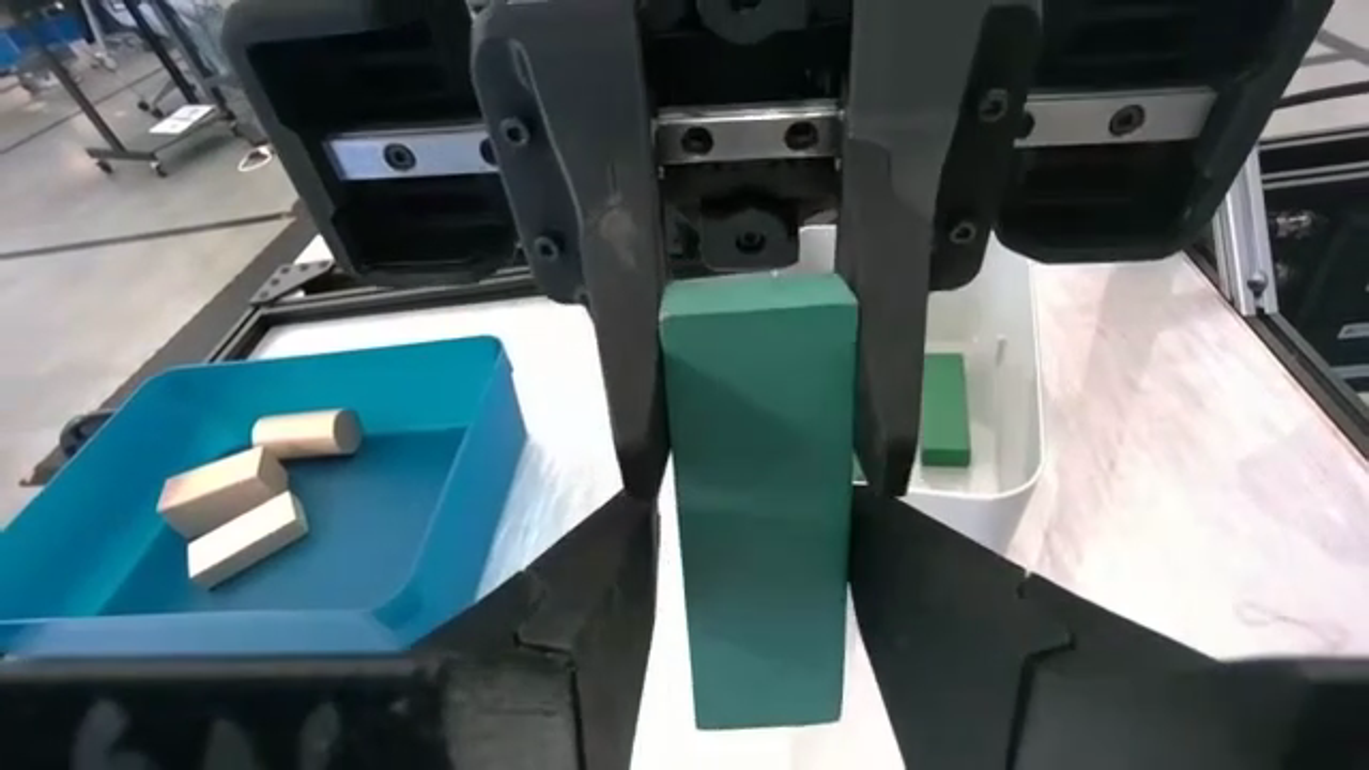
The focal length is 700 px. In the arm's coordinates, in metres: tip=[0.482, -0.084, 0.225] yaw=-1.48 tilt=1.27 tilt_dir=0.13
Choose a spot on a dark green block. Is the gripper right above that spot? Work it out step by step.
Dark green block: pixel (762, 493)
Going straight down, the gripper lands at: (754, 512)
Gap right in the image ≈ 0.001 m
Gap up in the image ≈ -0.006 m (measured parallel to the ground, though from here the point appears above the landing spot)
Image right, in the arm's axes = (cos(yaw), sin(yaw)) = (cos(-1.48), sin(-1.48)) = (0.091, -0.996)
Image up, in the arm's axes = (-sin(yaw), cos(yaw)) = (0.996, 0.091)
Move = gap right × image right + gap up × image up = 0.001 × (0.091, -0.996) + (-0.006) × (0.996, 0.091) = (-0.006, -0.002) m
Goal = tip + move = (0.482, -0.084) + (-0.006, -0.002) = (0.476, -0.086) m
Distance to move = √((-0.006)² + (-0.002)²) = 0.006 m
Lined up (within 0.02 m)? 0.006 < 0.02, so yes
